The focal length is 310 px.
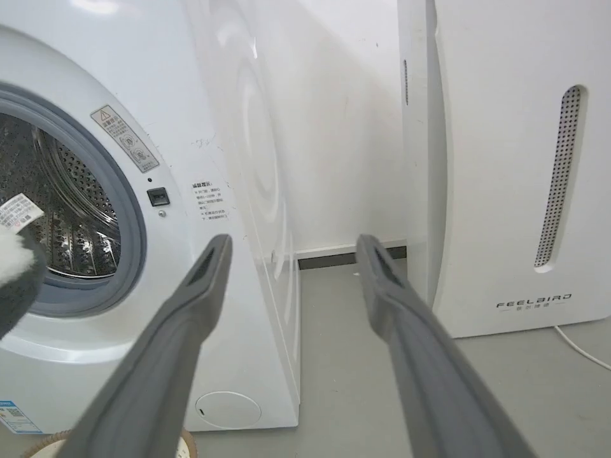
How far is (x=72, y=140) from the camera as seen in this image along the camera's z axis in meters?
0.335

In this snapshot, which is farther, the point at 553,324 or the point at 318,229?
the point at 318,229

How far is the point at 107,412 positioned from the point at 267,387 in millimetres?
507

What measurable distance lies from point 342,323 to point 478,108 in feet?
1.858

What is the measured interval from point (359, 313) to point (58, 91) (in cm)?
75.3

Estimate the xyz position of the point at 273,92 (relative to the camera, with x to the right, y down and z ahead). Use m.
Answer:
(-0.083, -0.349, 0.793)

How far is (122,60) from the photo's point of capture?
11.25 inches

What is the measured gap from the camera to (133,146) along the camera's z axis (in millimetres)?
343

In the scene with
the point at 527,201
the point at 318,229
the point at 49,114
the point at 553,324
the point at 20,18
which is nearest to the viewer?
the point at 20,18

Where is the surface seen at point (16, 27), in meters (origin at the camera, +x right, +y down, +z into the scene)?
(-0.276, -0.194, 0.271)

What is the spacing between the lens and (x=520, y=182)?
1.662ft

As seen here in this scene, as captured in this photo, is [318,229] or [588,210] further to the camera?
[318,229]

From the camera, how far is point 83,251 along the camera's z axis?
0.576 m

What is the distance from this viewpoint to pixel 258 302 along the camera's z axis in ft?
1.384

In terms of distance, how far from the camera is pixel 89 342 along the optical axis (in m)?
0.487

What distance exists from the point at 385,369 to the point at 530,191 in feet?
1.432

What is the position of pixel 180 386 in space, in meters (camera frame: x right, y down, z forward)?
(-0.027, 0.034, 0.066)

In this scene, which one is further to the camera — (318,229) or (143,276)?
(318,229)

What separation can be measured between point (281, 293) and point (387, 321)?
48.8cm

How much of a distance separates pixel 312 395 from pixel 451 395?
2.135ft

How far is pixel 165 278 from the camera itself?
428mm

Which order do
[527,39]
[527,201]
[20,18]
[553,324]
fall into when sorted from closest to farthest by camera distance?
[20,18]
[527,39]
[527,201]
[553,324]

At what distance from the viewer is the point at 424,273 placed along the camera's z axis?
2.206 ft
